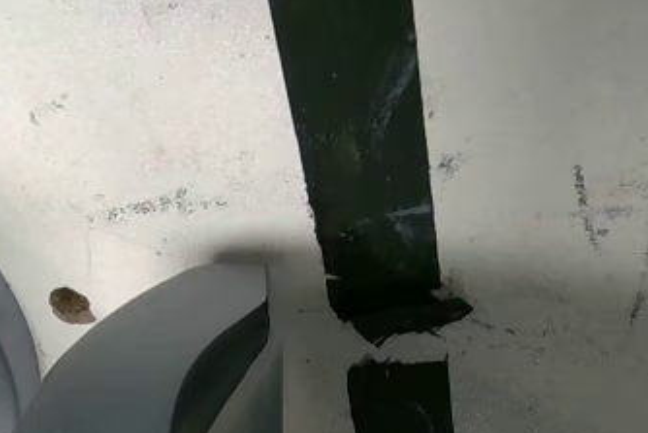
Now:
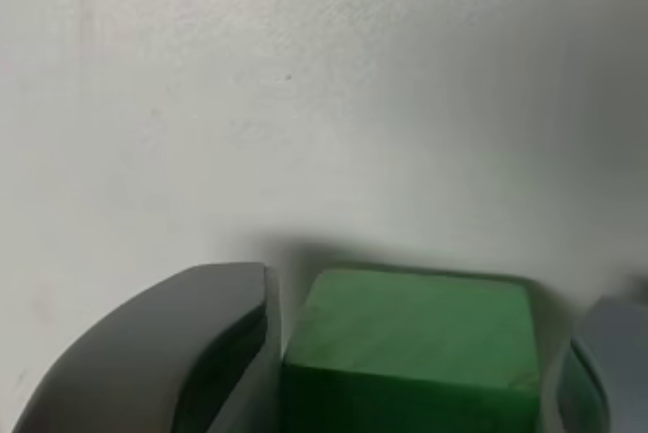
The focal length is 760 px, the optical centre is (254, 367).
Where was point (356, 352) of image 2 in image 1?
moved
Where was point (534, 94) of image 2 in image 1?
out of view
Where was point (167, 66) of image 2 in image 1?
out of view
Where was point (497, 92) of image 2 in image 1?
out of view
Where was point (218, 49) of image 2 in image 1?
out of view
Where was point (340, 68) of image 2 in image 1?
out of view
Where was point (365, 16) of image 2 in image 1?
out of view
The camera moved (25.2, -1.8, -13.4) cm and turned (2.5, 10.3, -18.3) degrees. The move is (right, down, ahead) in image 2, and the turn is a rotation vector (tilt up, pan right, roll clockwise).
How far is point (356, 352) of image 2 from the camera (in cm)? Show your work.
In image 1: it moved, so can't triangulate
Depth by eye ≈ 11.7 cm
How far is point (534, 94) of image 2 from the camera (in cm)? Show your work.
In image 1: out of view, so can't triangulate
Depth by eye ≈ 12.9 cm
